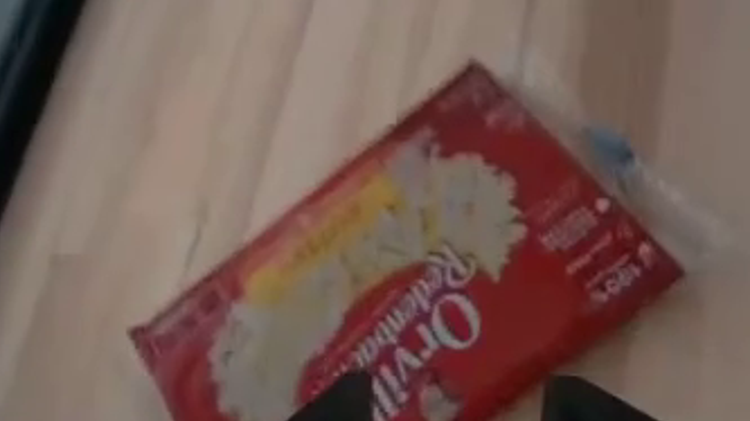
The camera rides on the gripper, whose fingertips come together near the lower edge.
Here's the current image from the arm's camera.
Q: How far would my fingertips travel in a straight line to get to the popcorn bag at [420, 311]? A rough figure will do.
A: 5 in
